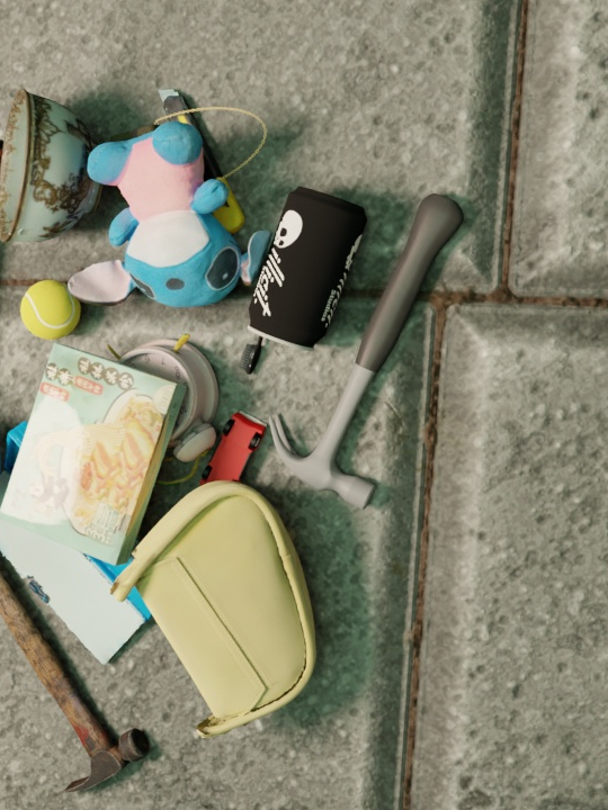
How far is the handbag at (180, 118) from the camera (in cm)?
106.2
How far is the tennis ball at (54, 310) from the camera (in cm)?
113.3
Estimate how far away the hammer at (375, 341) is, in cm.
101.5
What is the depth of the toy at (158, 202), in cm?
104.3
